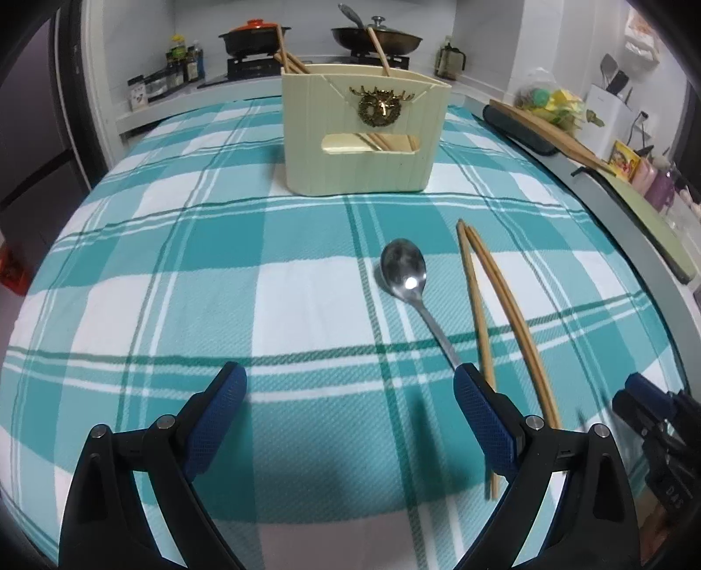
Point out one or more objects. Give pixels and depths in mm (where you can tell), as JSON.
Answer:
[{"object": "metal spoon", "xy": [405, 272], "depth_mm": 179}, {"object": "pot", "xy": [254, 37]}, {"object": "cream utensil holder", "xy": [366, 136]}, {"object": "teal plaid cloth", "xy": [218, 285], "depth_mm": 183}, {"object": "pan", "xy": [398, 41]}]

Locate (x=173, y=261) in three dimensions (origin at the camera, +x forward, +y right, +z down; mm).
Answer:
(194, -148, -25)

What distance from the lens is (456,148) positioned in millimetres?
381

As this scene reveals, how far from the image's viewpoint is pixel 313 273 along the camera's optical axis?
0.20m

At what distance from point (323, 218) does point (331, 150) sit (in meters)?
0.07

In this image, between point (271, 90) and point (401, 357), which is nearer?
point (401, 357)

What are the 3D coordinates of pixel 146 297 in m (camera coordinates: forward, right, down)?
(0.170, -0.159, 0.006)

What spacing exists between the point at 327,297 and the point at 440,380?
0.09 metres

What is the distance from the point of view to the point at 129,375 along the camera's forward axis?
0.430 feet

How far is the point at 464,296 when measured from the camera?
191mm

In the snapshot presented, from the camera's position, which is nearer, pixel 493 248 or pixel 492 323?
pixel 492 323

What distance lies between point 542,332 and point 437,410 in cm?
11.6

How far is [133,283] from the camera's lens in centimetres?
17.7

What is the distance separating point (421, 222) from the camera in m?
0.24

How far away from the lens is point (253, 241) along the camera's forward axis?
0.698 feet

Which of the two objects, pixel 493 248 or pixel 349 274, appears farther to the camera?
pixel 493 248

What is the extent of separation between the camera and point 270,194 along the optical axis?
0.26m

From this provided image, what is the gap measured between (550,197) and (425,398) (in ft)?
1.28
